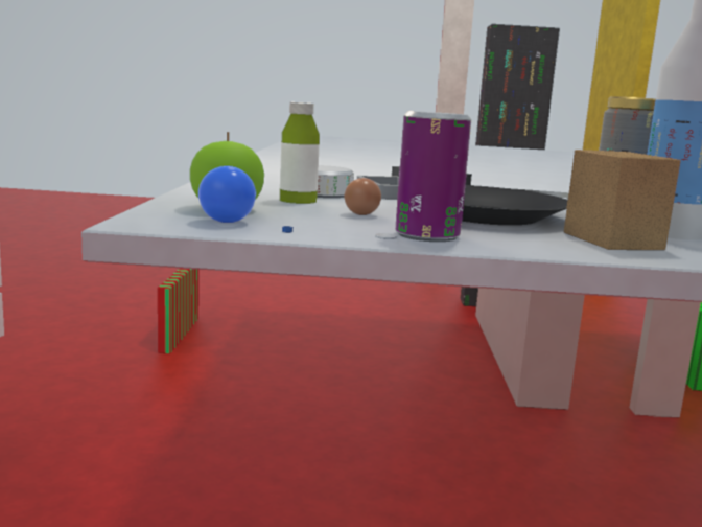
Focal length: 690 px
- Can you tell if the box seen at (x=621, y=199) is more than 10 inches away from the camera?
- yep
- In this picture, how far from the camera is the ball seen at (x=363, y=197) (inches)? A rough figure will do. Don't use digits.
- thirty inches
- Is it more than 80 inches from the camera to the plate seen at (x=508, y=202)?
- nope
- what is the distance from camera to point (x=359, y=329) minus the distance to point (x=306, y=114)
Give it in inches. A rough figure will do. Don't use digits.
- seventy inches
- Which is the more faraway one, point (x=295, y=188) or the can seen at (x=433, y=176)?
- point (x=295, y=188)
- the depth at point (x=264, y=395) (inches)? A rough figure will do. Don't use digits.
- seventy-nine inches
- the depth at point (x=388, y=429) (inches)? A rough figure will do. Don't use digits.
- seventy-three inches
